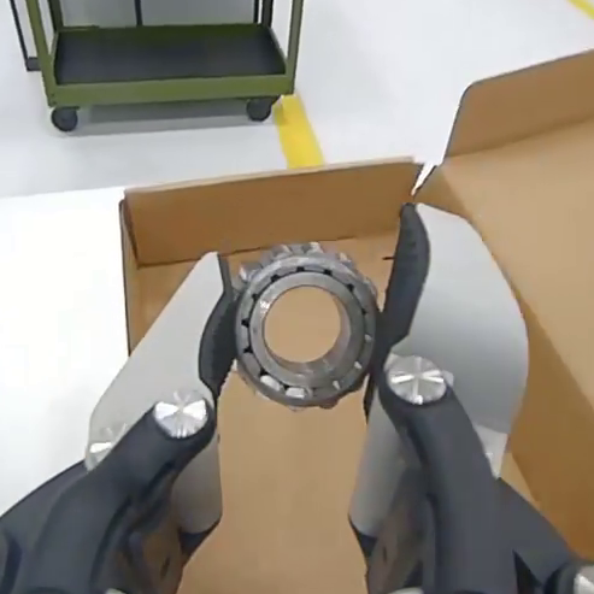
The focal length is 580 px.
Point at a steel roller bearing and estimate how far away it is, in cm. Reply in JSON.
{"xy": [301, 383], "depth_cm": 12.1}
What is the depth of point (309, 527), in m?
0.296
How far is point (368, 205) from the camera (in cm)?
42.2
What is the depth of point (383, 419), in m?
0.088
